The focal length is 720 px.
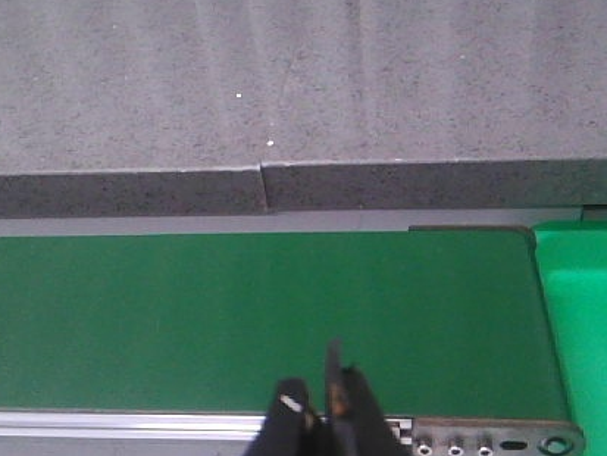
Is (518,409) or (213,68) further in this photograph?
(213,68)

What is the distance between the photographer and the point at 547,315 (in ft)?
1.33

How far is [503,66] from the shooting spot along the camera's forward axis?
1.954 feet

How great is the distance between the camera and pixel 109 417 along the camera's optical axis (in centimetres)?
37.9

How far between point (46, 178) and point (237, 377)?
237 mm

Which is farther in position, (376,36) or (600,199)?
(376,36)

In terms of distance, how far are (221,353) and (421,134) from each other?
0.22 meters

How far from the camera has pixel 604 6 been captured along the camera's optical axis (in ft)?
2.21

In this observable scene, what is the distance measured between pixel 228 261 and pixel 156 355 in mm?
84

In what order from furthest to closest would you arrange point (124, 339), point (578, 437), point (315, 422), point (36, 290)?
1. point (36, 290)
2. point (124, 339)
3. point (578, 437)
4. point (315, 422)

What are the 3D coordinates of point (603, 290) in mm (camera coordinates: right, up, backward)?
(210, -44, -509)

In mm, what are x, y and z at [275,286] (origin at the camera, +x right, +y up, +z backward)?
(-17, -36, -443)

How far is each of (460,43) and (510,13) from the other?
7.9 cm

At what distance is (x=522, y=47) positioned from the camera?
2.037 ft

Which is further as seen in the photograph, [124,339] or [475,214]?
[475,214]

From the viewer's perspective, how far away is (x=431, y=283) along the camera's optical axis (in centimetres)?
43.2

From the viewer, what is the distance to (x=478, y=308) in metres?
0.41

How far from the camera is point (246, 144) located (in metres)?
0.53

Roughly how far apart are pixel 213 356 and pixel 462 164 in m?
0.21

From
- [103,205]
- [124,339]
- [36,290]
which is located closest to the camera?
[124,339]

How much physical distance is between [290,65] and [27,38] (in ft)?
0.97

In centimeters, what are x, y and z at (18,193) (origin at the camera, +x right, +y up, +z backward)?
(-21.1, 2.6, -54.1)

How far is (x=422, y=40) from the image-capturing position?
65.4 centimetres
